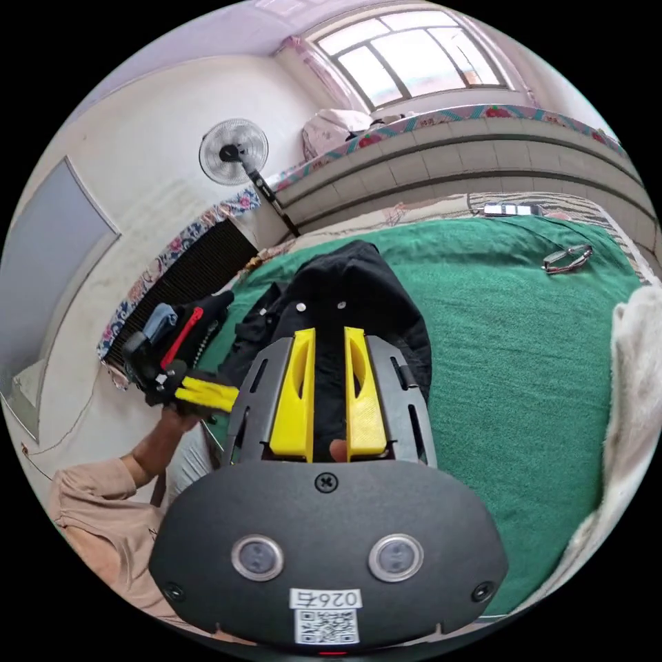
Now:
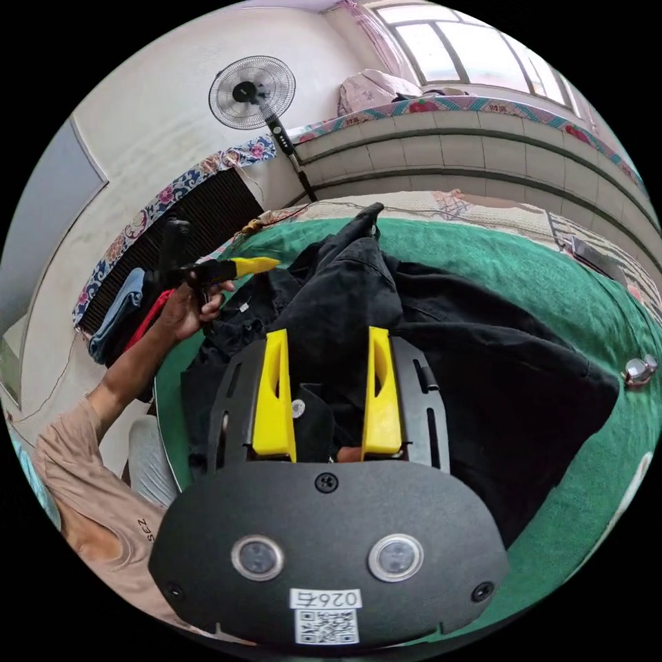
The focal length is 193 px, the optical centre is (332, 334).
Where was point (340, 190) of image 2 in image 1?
[318, 224]
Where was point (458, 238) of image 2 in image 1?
[395, 234]
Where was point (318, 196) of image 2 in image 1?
[301, 232]
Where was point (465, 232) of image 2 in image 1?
[400, 230]
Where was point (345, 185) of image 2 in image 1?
[322, 219]
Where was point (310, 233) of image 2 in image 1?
[301, 258]
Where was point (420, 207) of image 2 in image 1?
[373, 223]
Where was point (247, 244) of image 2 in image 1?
[252, 277]
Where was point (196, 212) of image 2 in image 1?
[203, 258]
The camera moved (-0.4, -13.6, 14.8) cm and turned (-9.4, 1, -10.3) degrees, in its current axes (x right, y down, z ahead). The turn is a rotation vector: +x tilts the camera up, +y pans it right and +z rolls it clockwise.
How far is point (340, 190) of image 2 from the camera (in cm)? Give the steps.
Match in image 1: (318, 224)
Lens distortion: too large to triangulate
Estimated depth ≈ 110.6 cm
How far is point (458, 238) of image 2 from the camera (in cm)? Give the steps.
Match in image 1: (395, 234)
Lens distortion: too large to triangulate
Estimated depth ≈ 25.5 cm
